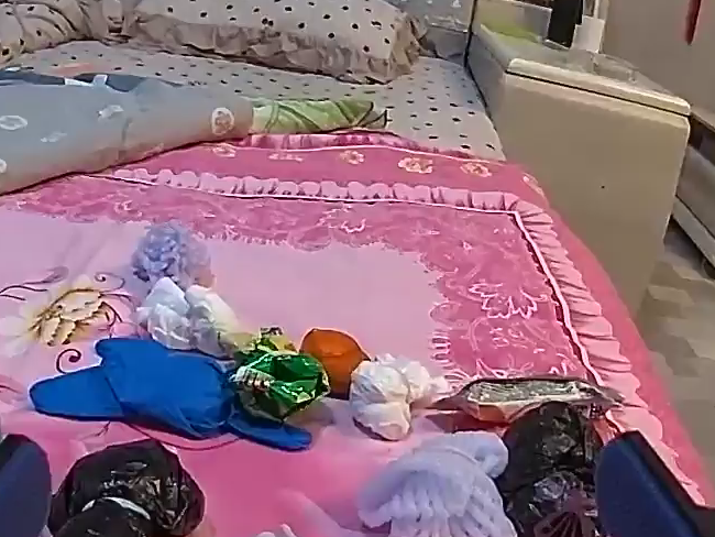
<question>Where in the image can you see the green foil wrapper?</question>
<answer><282, 384></answer>
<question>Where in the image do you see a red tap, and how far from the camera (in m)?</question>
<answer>I don't see the red tap anywhere in the frame.</answer>
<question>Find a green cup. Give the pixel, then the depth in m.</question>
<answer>I don't see any green cup in this image.</answer>
